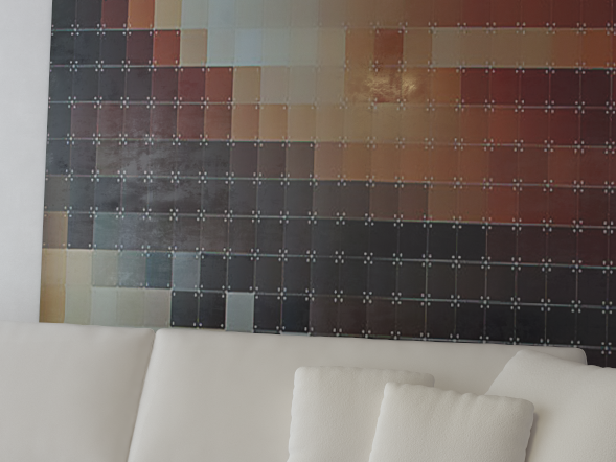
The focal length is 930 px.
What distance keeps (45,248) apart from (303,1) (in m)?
1.39

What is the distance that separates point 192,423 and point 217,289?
3.02 ft

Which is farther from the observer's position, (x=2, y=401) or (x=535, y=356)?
(x=2, y=401)

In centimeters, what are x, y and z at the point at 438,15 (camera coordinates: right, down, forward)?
(49, -80, 341)

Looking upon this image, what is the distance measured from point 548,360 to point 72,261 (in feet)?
6.31

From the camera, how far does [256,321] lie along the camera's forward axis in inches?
139

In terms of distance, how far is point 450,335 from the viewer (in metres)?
3.43

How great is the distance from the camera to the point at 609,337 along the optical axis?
132 inches

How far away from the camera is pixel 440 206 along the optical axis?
135 inches

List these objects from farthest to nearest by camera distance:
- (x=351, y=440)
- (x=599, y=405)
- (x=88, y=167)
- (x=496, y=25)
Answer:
(x=88, y=167) > (x=496, y=25) > (x=351, y=440) > (x=599, y=405)

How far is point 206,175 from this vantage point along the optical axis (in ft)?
11.7

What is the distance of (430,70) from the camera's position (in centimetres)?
342

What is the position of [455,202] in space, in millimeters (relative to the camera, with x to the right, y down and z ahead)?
(543, -107, 3414)

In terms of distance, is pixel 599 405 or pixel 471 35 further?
pixel 471 35

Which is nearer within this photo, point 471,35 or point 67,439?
point 67,439

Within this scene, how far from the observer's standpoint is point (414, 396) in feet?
7.91

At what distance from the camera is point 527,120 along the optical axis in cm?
337

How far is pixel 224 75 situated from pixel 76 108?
1.98 feet

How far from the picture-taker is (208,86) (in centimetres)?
355

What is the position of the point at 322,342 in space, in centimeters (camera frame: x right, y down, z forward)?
(4, 34, 283)

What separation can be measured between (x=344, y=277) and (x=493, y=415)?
1.24m

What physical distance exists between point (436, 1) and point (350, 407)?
164 cm

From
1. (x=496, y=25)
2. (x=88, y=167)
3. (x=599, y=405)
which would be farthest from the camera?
(x=88, y=167)
